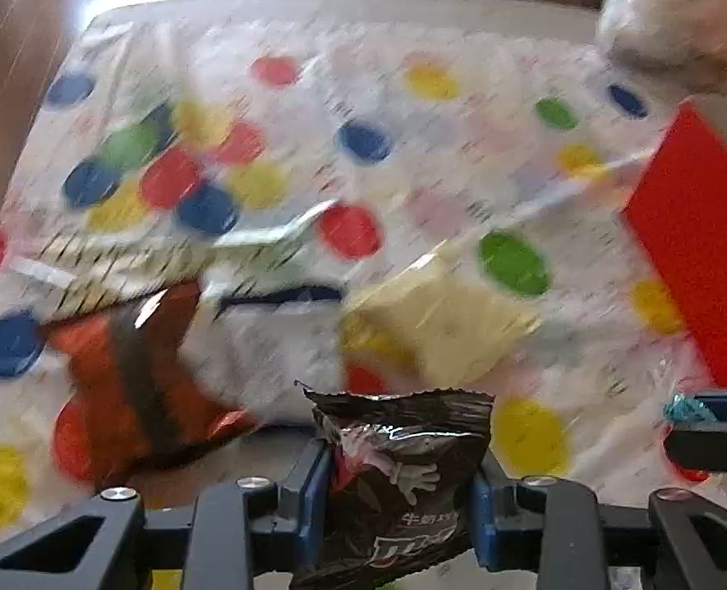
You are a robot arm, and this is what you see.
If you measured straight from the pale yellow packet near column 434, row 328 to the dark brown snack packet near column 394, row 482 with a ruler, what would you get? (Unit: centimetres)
About 14.9 cm.
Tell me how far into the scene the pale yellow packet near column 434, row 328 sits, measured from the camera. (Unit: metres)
Close to 0.270 m.
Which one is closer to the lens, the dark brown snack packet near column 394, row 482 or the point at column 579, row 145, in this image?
the dark brown snack packet near column 394, row 482
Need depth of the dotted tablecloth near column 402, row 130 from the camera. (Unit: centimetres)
Close to 44.2 cm.
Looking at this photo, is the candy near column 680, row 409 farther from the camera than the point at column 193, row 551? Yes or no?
Yes.
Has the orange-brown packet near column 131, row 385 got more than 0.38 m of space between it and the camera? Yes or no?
No.
